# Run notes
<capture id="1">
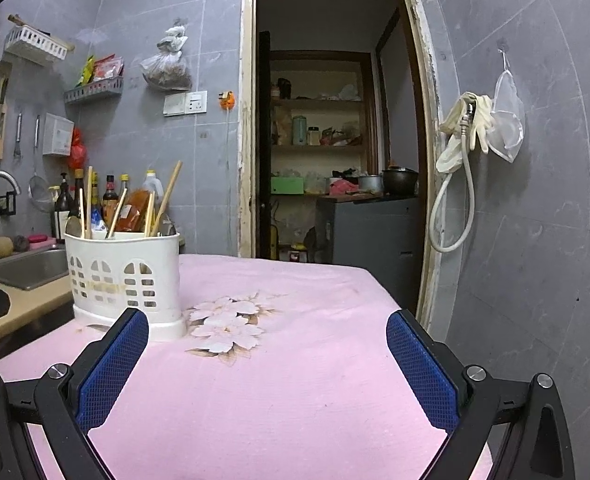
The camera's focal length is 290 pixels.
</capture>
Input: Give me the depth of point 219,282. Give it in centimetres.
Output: 52.9cm
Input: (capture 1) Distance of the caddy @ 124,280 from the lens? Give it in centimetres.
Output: 29.4cm
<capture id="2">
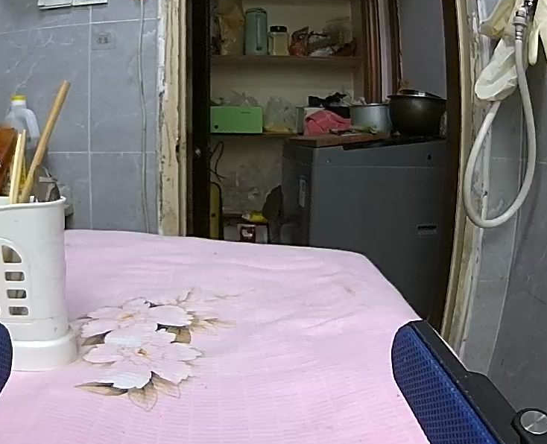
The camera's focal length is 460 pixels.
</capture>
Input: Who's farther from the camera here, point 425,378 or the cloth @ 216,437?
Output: The cloth @ 216,437
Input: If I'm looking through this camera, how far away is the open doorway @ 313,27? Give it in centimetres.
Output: 221.2cm
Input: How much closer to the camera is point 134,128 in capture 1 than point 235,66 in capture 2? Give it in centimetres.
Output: 129.3cm
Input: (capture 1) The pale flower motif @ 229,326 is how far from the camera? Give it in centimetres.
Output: 35.8cm
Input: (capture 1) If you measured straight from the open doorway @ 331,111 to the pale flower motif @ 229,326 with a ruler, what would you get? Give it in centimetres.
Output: 222.2cm
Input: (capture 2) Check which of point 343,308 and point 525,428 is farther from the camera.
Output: Point 343,308
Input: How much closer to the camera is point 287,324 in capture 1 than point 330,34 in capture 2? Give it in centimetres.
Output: 181.7cm
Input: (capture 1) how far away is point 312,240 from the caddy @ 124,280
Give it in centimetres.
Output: 168.7cm
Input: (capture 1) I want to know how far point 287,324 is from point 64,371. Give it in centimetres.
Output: 34.0cm
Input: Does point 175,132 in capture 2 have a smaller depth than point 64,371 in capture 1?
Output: Nope
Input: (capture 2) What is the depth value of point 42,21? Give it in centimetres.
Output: 88.6cm
